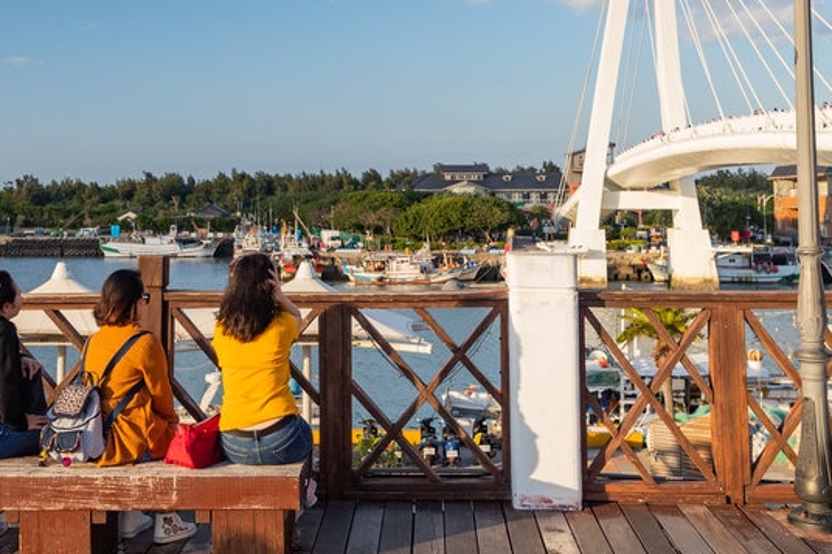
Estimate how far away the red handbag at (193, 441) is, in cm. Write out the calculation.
Edges: (164, 457), (222, 457)
True size: about 22.6 cm
Size in the image = 222 - 164 = 58 px
Focal length: about 900 px
Depth = focal length * true size / size in the image = 900 * 22.6 / 58 = 350.7 cm
